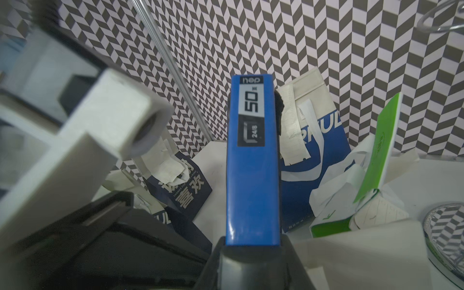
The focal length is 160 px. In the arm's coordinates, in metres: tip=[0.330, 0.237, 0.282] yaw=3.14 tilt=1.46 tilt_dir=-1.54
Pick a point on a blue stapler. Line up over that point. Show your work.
Blue stapler: at (252, 163)
Spot straight below the gripper: (250, 244)
Error right in the image ≈ 0.015 m
Error up in the image ≈ 0.008 m
Image right, in the arm's axes = (cos(yaw), sin(yaw)) = (cos(3.14), sin(3.14)) = (-1.000, 0.002)
Image up, in the arm's axes = (-sin(yaw), cos(yaw)) = (-0.002, -1.000)
Move = error right * image right + error up * image up = 0.015 * (-1.000, 0.002) + 0.008 * (-0.002, -1.000) = (-0.015, -0.008) m
Goal = tip + move = (0.330, 0.237) + (-0.015, -0.008) = (0.315, 0.229) m
Length of the move = sqrt((-0.015)^2 + (-0.008)^2) = 0.017 m
Already lined up (within 0.02 m)? 0.017 < 0.02, so yes
